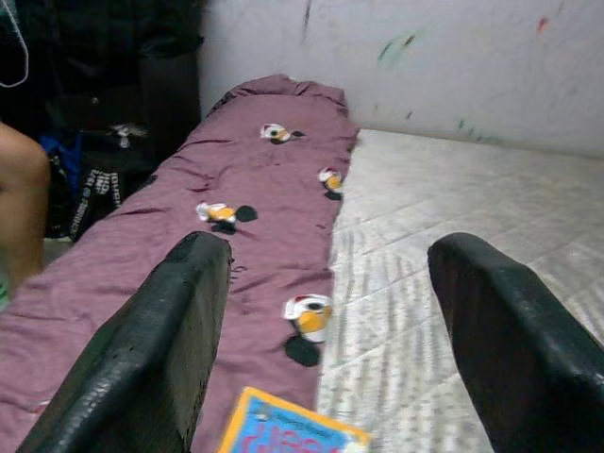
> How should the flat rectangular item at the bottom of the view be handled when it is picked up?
It should be gripped gently by its edges so that it does not bend or crease.
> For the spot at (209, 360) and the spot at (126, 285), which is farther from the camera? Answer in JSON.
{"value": "spot at (126, 285)"}
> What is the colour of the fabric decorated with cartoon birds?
Dusty purple or mauve
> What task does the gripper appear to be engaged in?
The gripper appears to be approaching a flat, brightly coloured item lying on the bedding, possibly to pick it up.
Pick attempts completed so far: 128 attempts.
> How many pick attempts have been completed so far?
A total of 128 attempts have been completed so far.
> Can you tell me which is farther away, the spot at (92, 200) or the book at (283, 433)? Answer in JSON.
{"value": "spot at (92, 200)"}
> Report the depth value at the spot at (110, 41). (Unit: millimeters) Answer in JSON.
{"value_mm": 967}
